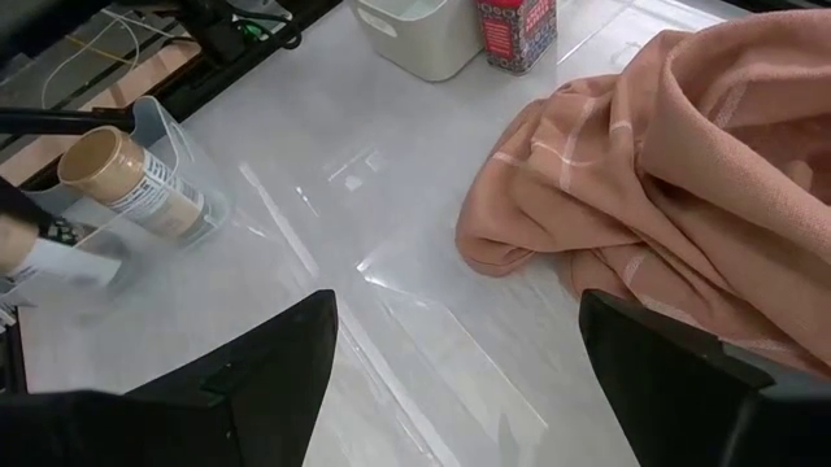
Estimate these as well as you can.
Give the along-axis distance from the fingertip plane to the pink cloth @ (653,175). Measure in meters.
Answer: 0.152
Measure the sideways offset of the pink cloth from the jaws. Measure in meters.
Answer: right: 0.126
